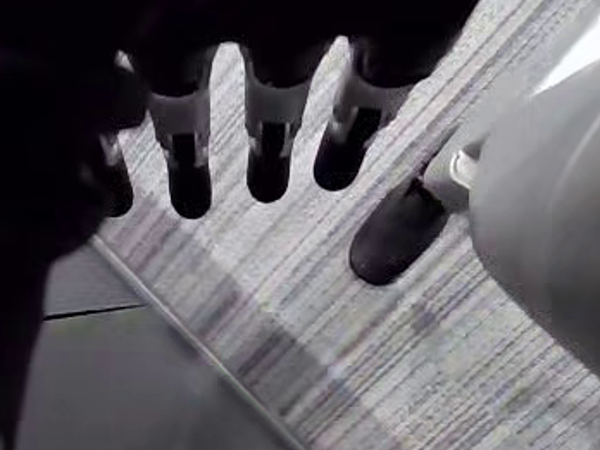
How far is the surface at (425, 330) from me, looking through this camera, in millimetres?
591 millimetres
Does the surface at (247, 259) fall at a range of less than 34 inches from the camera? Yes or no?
Yes
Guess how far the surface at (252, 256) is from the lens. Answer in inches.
25.1 inches
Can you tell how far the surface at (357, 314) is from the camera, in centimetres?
60.7 centimetres
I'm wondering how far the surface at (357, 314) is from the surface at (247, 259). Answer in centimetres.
14.7 centimetres
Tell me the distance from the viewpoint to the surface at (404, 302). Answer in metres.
0.599 metres
